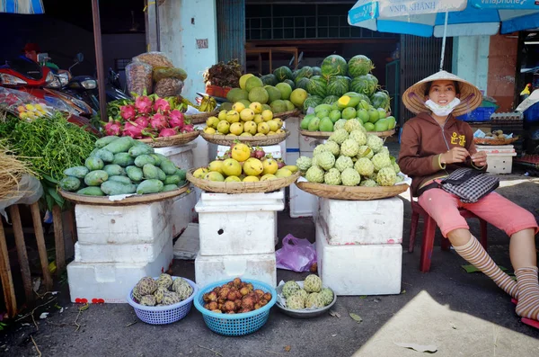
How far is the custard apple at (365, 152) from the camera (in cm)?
298.2
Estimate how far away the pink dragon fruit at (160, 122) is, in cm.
386.1
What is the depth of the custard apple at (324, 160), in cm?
294.9
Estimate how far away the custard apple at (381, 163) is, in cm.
293.2
